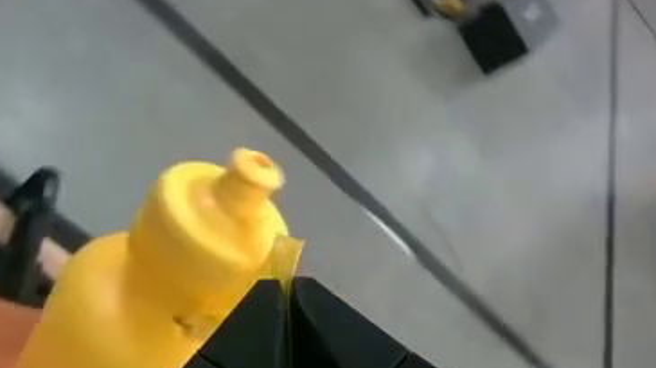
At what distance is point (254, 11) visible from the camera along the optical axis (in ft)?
6.177

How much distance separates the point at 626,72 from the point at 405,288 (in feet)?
9.810

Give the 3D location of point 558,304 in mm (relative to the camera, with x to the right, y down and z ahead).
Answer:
(961, 513, 2618)

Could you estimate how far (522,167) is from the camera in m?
2.795

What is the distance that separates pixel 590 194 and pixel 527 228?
756mm

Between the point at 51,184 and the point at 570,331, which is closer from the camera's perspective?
the point at 51,184

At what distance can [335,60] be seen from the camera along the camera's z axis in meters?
2.092

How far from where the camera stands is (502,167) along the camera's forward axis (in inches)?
104.93

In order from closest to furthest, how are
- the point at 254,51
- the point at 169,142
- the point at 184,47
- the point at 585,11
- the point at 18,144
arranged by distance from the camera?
the point at 18,144 → the point at 169,142 → the point at 184,47 → the point at 254,51 → the point at 585,11

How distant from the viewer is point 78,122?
1.308 m

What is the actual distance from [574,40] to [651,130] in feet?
3.033

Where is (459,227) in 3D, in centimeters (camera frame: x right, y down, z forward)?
(48.2, 16.4, 229.0)

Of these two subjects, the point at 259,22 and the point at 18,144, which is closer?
the point at 18,144

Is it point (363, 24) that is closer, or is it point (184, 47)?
point (184, 47)

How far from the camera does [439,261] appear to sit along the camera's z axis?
2.128 metres

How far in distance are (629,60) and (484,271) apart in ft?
8.956

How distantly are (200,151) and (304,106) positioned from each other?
1.559 ft

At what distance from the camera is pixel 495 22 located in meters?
2.723

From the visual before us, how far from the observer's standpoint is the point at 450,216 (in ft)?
7.457

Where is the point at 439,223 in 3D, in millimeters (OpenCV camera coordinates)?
(395, 145, 2204)

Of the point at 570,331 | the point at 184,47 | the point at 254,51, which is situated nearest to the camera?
the point at 184,47

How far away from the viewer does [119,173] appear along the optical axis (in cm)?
134.3

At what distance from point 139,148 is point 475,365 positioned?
1379 mm
